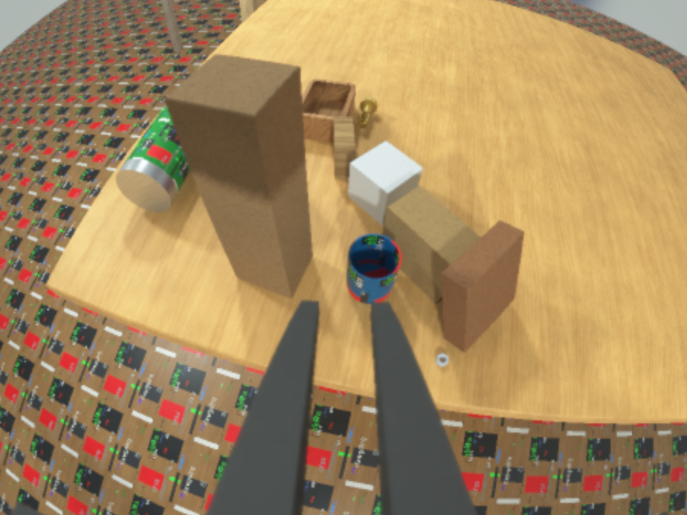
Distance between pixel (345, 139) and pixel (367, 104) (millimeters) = 108
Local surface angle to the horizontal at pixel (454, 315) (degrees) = 90
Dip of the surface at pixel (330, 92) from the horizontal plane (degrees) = 89
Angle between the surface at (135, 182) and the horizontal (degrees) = 90
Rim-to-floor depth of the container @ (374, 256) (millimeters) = 45
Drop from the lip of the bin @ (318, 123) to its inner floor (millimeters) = 30
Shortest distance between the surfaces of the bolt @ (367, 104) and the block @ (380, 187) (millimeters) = 71
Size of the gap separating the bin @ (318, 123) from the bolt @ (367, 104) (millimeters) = 7
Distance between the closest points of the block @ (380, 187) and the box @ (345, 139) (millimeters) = 15
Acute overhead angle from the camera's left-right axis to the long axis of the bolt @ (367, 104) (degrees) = 77
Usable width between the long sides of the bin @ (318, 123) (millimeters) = 50
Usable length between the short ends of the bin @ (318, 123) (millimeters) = 71
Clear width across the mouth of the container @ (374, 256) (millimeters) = 41
